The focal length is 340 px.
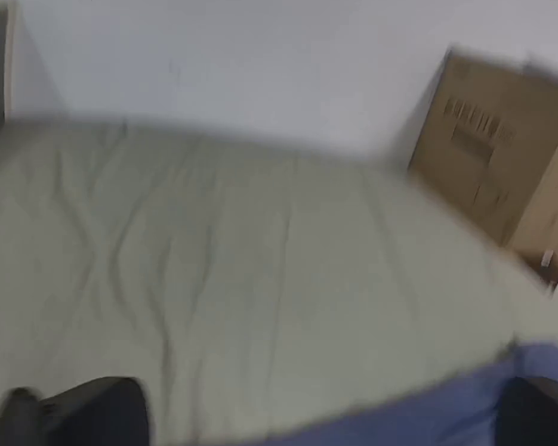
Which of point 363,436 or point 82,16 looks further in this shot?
point 82,16

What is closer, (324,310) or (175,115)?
(324,310)

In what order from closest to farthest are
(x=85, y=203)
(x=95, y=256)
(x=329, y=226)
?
(x=95, y=256), (x=85, y=203), (x=329, y=226)

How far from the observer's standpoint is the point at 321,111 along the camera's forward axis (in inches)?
44.30

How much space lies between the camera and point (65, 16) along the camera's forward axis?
80.7 cm

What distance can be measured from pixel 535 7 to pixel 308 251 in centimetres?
145.0

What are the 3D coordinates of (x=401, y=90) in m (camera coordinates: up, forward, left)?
(0.490, 1.128, -0.440)

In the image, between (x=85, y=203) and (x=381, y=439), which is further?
(x=85, y=203)

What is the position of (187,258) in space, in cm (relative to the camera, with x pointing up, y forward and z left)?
(-5.4, 51.3, 14.2)

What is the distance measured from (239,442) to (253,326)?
0.532ft

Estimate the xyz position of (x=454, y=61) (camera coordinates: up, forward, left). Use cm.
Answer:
(60.2, 104.2, -62.8)

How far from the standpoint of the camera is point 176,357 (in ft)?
1.175

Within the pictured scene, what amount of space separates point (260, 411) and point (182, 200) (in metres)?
0.454

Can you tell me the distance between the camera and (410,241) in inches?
28.82

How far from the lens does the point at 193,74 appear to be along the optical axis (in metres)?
0.993

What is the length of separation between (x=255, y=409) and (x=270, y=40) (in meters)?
1.010

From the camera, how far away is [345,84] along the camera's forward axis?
1.087m

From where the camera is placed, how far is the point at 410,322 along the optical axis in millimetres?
490

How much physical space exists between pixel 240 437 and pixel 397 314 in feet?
1.039

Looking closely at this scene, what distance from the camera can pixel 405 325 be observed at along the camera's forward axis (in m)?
0.482

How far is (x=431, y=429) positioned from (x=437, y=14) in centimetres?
126.3

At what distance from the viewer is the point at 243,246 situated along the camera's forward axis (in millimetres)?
577

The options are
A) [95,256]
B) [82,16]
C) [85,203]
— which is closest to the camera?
[95,256]
